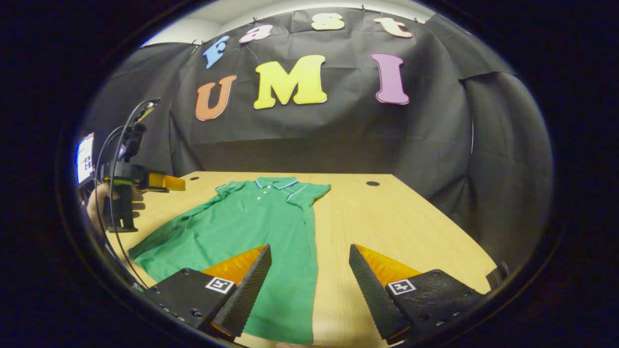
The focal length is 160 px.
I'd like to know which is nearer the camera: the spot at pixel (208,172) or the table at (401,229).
It's the table at (401,229).
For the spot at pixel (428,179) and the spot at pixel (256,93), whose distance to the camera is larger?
The farther one is the spot at pixel (256,93).
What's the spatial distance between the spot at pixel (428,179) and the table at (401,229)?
roughly 461 mm
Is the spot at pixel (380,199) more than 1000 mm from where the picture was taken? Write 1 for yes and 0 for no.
0
